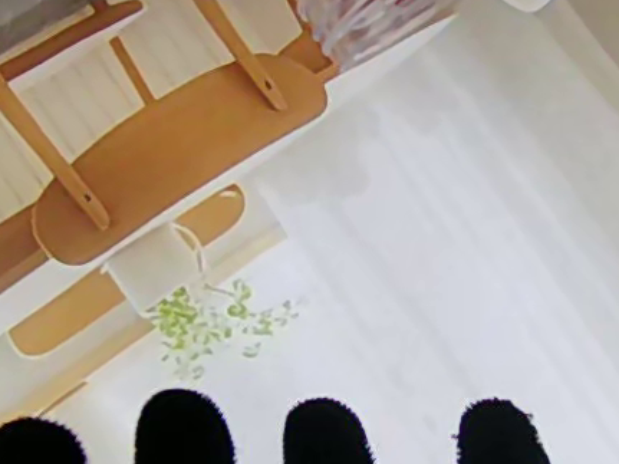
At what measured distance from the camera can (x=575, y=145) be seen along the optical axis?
45.7cm

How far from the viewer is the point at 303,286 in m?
0.439

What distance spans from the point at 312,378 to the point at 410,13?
0.277 m

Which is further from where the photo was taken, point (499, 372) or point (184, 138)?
point (184, 138)

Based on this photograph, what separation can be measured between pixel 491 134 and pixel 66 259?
24.9 cm

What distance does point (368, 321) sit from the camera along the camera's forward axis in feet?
1.426

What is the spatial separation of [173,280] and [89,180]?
7.3cm

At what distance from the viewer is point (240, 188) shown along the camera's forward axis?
45.2cm

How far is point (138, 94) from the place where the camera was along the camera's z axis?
47.0 cm

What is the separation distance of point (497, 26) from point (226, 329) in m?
0.242

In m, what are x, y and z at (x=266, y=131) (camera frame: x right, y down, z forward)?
(-0.022, -0.056, 0.458)

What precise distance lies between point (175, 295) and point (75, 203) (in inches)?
2.95

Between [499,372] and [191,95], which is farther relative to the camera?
[191,95]

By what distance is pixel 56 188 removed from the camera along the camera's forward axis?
457 millimetres

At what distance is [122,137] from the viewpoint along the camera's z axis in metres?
0.462

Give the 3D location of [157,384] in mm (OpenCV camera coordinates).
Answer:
(-80, 83, 433)

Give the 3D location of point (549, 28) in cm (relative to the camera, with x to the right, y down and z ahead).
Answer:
(14.7, -12.4, 47.5)

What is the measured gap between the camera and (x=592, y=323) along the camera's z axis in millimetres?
434

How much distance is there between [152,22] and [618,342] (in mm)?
325

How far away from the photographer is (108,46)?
0.477 meters
